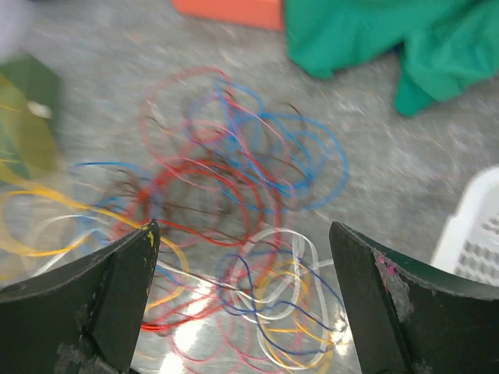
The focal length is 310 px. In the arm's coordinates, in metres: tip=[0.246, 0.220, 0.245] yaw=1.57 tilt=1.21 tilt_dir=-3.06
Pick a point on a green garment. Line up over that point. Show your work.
Green garment: pixel (449, 37)
Going straight down, the gripper lands at: (287, 267)
Offset right in the image ≈ 0.200 m
Offset up in the image ≈ 0.239 m
Image right, in the arm's axes = (cos(yaw), sin(yaw)) = (cos(1.57), sin(1.57)) = (0.001, 1.000)
Image up, in the arm's axes = (-sin(yaw), cos(yaw)) = (-1.000, 0.001)
Move = offset right × image right + offset up × image up = 0.200 × (0.001, 1.000) + 0.239 × (-1.000, 0.001) = (-0.239, 0.200) m
Target = tip + move = (0.246, 0.220) + (-0.239, 0.200) = (0.007, 0.420) m
Length of the move = √((-0.239)² + 0.200²) = 0.312 m
Lined up to begin with (within 0.02 m)? 0.312 ≥ 0.02, so no
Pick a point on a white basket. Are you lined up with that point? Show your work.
White basket: pixel (463, 235)
Going straight down, the gripper lands at: (287, 267)
Offset right in the image ≈ 0.150 m
Offset up in the image ≈ 0.012 m
Image right, in the arm's axes = (cos(yaw), sin(yaw)) = (cos(1.57), sin(1.57)) = (0.001, 1.000)
Image up, in the arm's axes = (-sin(yaw), cos(yaw)) = (-1.000, 0.001)
Move = offset right × image right + offset up × image up = 0.150 × (0.001, 1.000) + 0.012 × (-1.000, 0.001) = (-0.012, 0.150) m
Target = tip + move = (0.246, 0.220) + (-0.012, 0.150) = (0.234, 0.370) m
Length of the move = √((-0.012)² + 0.150²) = 0.150 m
Lined up (within 0.02 m)? 0.150 ≥ 0.02, so no
